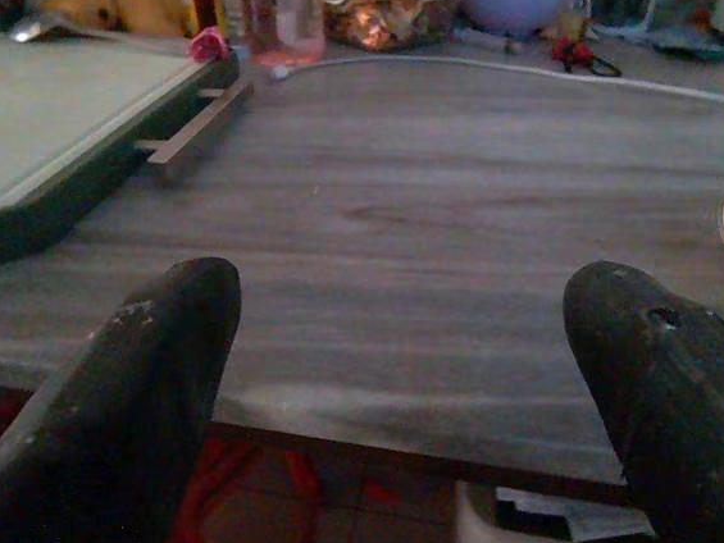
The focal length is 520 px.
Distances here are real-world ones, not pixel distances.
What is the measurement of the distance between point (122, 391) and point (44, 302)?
17.1 centimetres

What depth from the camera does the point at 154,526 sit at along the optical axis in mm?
69

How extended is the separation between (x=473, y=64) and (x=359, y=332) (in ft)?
1.183

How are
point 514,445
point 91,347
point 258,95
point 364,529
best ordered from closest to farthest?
point 91,347
point 514,445
point 258,95
point 364,529

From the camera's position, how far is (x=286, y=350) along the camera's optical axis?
0.611 feet

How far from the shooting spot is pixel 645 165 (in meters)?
0.309

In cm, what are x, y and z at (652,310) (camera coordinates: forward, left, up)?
(7.6, -4.3, -0.6)

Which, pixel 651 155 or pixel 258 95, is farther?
pixel 258 95

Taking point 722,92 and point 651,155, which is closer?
point 651,155

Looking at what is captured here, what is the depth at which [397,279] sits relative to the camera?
0.715 ft

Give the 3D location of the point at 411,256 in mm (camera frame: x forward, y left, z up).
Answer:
(232, -22, 7)

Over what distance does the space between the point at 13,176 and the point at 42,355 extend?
10.6 centimetres

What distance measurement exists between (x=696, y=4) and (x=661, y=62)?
19.9cm

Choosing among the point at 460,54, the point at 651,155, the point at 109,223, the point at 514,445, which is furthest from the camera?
the point at 460,54

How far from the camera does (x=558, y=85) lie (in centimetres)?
42.9

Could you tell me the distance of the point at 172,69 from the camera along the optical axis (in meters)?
0.368

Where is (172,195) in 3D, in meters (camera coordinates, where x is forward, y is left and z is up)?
(0.270, 0.098, 0.039)

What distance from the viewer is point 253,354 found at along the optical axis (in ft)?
0.605

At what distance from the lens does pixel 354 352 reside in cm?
18.5

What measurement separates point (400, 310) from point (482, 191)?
0.109 meters

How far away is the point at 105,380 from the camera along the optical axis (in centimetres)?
6.3

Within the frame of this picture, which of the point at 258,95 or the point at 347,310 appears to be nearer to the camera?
the point at 347,310

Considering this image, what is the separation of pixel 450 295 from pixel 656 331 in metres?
0.139
